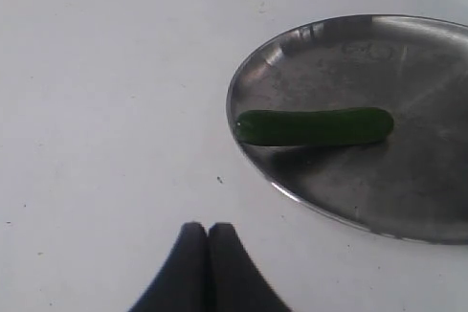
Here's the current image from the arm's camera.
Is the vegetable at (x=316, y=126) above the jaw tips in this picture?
yes
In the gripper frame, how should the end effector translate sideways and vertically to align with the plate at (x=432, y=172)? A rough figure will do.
right by 15 centimeters / down by 6 centimeters
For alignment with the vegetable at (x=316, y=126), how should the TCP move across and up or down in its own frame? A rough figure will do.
right by 8 centimeters / down by 4 centimeters
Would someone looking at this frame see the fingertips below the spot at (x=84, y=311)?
no
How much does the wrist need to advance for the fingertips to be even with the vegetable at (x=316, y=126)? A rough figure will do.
20 centimeters
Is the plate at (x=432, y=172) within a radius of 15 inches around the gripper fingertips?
yes
